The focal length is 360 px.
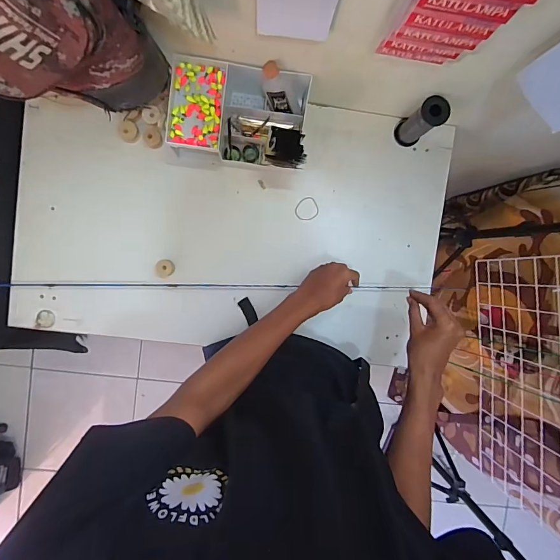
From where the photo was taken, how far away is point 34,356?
1.355 metres

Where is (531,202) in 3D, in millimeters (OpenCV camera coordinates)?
(639, -196, 931)

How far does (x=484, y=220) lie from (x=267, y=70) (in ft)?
2.569

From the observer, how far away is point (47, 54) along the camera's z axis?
0.376 meters

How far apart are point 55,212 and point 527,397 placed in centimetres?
109.3

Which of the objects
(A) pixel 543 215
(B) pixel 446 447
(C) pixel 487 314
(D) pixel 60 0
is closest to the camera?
(D) pixel 60 0

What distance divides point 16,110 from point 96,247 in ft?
0.907

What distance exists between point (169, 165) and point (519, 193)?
893 millimetres

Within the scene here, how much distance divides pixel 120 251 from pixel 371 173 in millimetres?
525

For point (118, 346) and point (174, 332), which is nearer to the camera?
point (174, 332)

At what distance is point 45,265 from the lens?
0.689m

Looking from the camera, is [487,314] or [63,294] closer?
[63,294]

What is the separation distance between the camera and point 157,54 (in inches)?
20.67

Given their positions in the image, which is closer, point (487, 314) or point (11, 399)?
point (487, 314)

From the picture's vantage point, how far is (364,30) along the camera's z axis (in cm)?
50.3

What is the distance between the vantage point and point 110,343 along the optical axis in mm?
1382

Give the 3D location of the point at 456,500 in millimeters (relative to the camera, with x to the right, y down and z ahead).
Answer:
(511, 638, 1058)

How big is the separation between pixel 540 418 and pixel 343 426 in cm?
65.2

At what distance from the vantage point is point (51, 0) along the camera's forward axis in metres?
0.334

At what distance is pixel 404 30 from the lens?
433 millimetres

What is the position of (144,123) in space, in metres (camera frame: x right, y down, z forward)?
(-0.249, -0.288, 0.661)

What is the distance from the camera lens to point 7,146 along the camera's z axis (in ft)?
2.161

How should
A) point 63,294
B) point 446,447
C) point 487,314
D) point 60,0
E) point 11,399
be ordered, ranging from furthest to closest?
1. point 11,399
2. point 446,447
3. point 487,314
4. point 63,294
5. point 60,0
